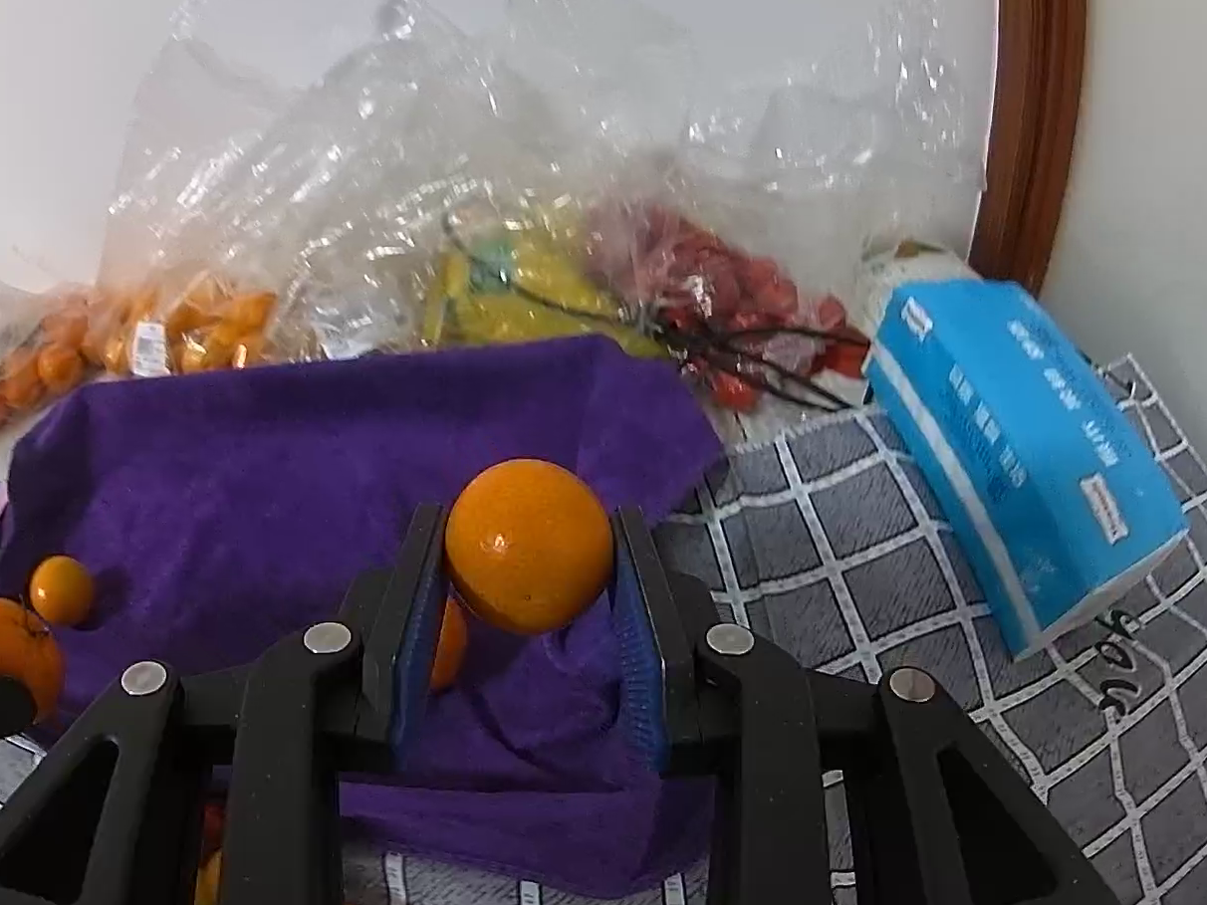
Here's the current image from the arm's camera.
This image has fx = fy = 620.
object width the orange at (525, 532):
30mm
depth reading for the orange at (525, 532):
99mm
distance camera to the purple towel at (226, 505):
274mm
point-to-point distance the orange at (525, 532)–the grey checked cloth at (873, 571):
170mm
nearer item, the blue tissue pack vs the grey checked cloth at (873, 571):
the blue tissue pack
